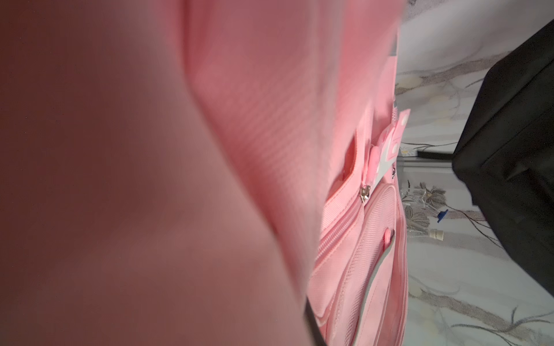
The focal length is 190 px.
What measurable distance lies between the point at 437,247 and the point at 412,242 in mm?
70

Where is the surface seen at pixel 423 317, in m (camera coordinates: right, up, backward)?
(0.447, -0.433, -0.609)

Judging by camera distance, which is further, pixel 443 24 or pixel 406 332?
pixel 406 332

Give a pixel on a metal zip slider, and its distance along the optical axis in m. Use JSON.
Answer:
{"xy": [365, 193], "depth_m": 0.154}

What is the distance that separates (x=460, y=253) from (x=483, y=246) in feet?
0.20

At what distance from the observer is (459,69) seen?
1.283 feet

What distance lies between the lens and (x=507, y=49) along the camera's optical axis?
33.5 centimetres

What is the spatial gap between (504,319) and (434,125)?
1.698 ft

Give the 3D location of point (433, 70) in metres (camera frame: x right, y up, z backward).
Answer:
(0.319, 0.199, -0.406)

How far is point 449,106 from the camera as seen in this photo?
482 millimetres

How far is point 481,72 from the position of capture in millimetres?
385

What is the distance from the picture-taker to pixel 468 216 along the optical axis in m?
0.61

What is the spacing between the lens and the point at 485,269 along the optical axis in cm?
55.9

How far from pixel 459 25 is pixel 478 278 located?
63.9cm

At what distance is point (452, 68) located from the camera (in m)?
0.39

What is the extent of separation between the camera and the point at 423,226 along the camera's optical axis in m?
0.68

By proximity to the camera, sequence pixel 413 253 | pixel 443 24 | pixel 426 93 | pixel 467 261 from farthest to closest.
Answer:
pixel 413 253
pixel 467 261
pixel 426 93
pixel 443 24

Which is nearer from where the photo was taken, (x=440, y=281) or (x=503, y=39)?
(x=503, y=39)
